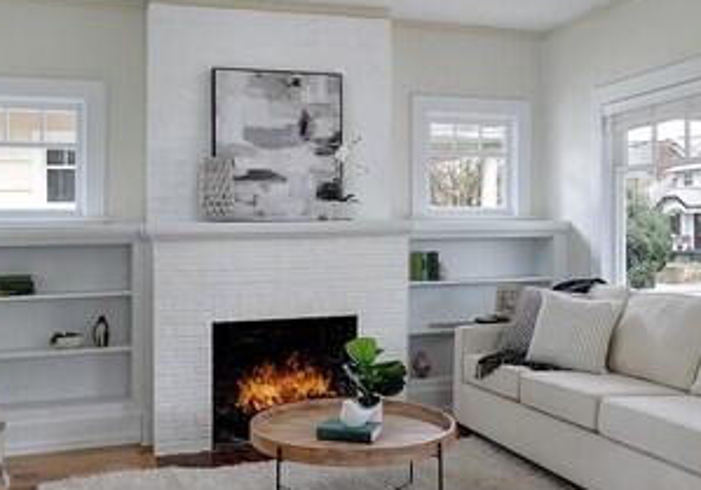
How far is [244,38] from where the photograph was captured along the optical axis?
187 inches

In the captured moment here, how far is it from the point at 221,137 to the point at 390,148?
3.70 ft

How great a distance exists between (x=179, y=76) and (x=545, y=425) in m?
2.87

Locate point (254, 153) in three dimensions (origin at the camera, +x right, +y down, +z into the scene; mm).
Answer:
(-594, -564, 4761)

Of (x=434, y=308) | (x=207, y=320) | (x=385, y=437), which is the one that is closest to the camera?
(x=385, y=437)

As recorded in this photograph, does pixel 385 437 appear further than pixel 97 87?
No

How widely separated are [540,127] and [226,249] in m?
2.57

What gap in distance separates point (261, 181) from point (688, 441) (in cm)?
286

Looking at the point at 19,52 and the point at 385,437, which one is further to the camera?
the point at 19,52

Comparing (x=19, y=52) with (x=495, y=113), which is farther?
(x=495, y=113)

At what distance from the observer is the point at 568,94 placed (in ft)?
17.6

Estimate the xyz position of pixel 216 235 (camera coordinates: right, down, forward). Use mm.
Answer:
(-770, -54, 4435)

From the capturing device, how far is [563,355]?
161 inches

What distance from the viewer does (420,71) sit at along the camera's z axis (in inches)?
210

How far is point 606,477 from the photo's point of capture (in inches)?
129

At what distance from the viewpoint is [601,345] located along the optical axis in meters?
4.01

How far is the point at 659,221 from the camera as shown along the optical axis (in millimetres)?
4737

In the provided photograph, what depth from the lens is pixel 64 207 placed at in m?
4.67

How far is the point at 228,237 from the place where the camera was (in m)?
4.47

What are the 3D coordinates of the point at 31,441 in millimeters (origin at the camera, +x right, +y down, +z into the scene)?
(-1801, 1112, 4331)

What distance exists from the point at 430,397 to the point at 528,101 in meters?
2.25

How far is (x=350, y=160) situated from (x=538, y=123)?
1.57 meters

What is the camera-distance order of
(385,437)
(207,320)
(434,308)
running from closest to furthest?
1. (385,437)
2. (207,320)
3. (434,308)
